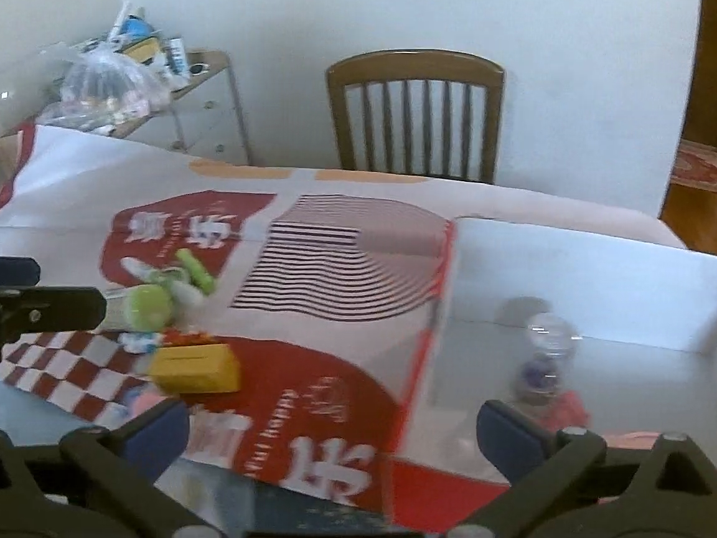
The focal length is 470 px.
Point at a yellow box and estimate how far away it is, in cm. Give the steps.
Position in the image: (180, 370)
Edges: (193, 345), (195, 392)
Span in pixels = √((195 - 193)² + (392 - 345)²) = 47 px
True span ≈ 4.1 cm
Distance from the camera = focal length × true span / span in pixels = 470 × 4.1 / 47 = 41.0 cm
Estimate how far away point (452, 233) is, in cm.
34.7
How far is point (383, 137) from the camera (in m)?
1.237
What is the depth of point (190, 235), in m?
0.569
